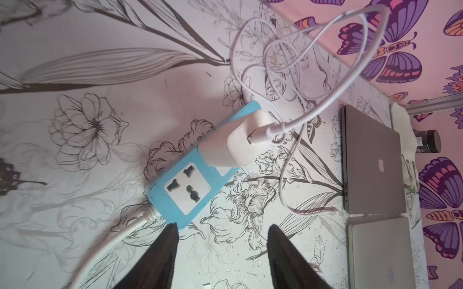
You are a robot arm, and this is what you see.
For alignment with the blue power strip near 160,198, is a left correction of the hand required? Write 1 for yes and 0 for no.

1

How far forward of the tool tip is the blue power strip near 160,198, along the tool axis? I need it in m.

0.043 m

